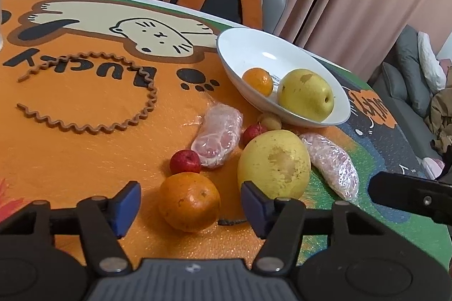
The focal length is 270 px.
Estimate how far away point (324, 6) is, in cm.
141.5
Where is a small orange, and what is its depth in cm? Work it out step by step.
Position in the image: (189, 200)
Edges: (158, 202), (220, 202)
Span in pixels = 220 - 158 = 62 px
Actual span ≈ 4.0 cm
Depth = focal length × actual span / span in pixels = 270 × 4.0 / 62 = 17.4 cm
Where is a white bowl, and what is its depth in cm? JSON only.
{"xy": [243, 49], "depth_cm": 37.7}
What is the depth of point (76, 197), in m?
0.177
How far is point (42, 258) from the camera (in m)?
0.055
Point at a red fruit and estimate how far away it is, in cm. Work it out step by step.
Position in the image: (185, 159)
Edges: (169, 162), (199, 160)
Span in pixels = √((199 - 169)² + (162 - 160)²) = 30 px
Actual span ≈ 2.4 cm
Depth = focal length × actual span / span in pixels = 270 × 2.4 / 30 = 21.6 cm
